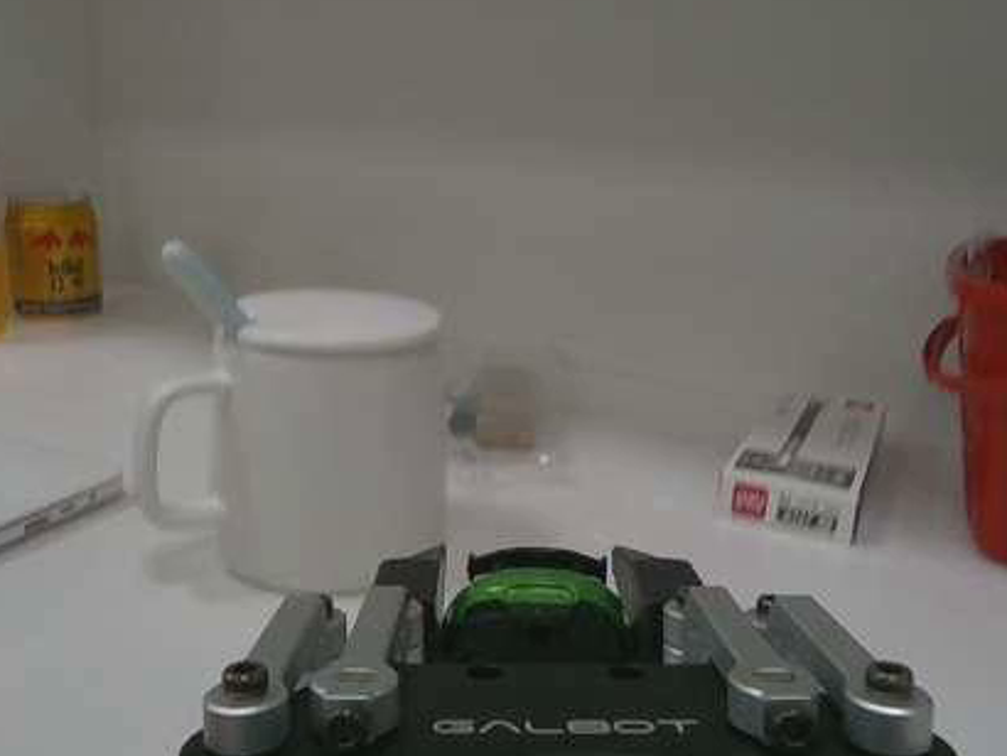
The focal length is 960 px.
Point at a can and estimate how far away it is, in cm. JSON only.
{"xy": [50, 231], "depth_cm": 69.2}
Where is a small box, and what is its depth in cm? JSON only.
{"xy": [794, 477], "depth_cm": 41.5}
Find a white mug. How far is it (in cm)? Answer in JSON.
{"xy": [330, 433], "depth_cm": 33.4}
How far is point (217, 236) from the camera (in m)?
0.799
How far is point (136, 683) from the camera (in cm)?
29.3
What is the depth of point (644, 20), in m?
0.576
